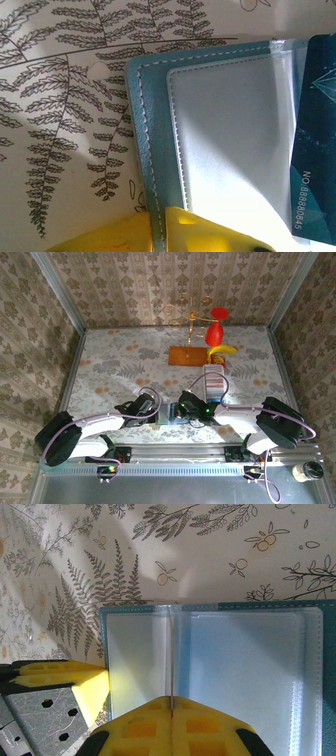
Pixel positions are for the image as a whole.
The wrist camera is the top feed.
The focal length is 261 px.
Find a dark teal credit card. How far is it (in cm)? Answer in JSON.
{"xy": [330, 147], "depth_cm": 10.5}
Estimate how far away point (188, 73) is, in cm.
9.2
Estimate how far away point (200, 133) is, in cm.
9.6
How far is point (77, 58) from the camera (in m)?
0.081
